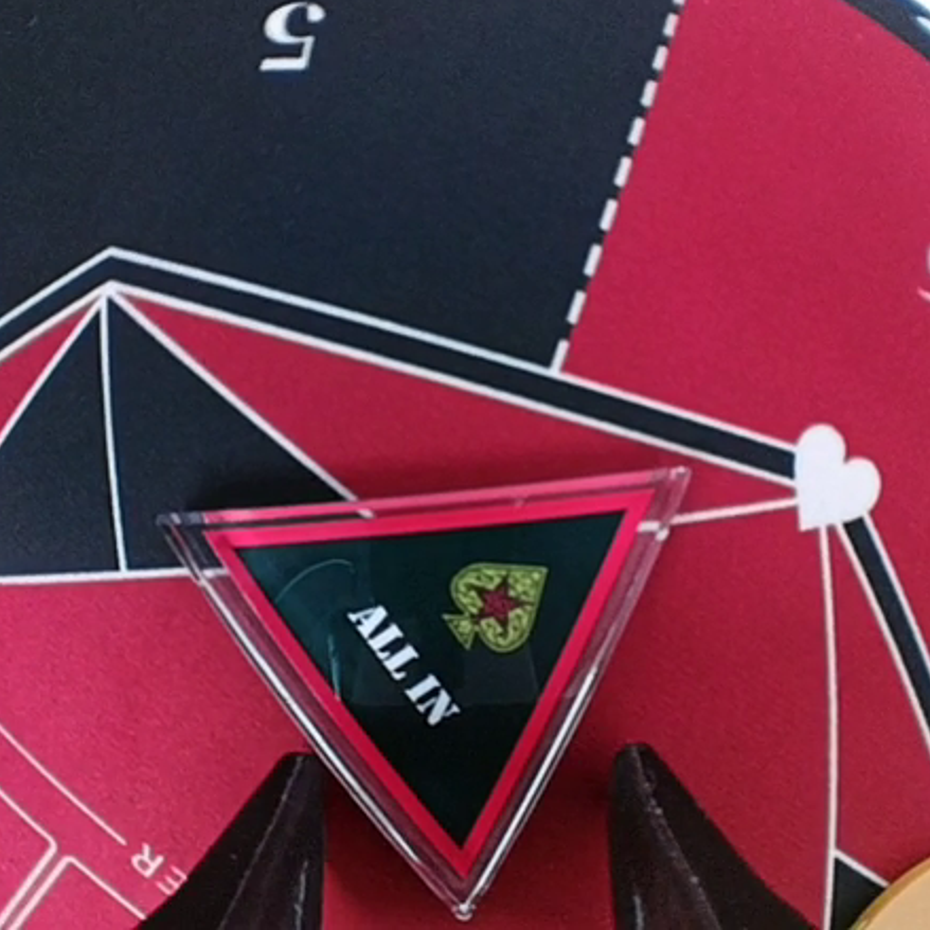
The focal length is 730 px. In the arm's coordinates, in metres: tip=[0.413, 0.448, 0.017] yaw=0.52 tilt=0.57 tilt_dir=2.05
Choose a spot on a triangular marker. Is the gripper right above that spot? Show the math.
Triangular marker: pixel (431, 634)
Where the gripper would land: (467, 786)
Offset right in the picture ~ -0.005 m
Offset up in the picture ~ 0.024 m
Picture right, in the arm's axes = (cos(yaw), sin(yaw)) = (cos(0.52), sin(0.52)) = (0.868, 0.497)
Picture up, in the arm's axes = (-sin(yaw), cos(yaw)) = (-0.497, 0.868)
Move = offset right * picture right + offset up * picture up = -0.005 * (0.868, 0.497) + 0.024 * (-0.497, 0.868) = (-0.016, 0.018) m
Target = tip + move = (0.413, 0.448) + (-0.016, 0.018) = (0.397, 0.466) m
Length of the move = sqrt((-0.016)**2 + 0.018**2) = 0.024 m
Lined up (within 0.02 m)? 0.024 >= 0.02, so no
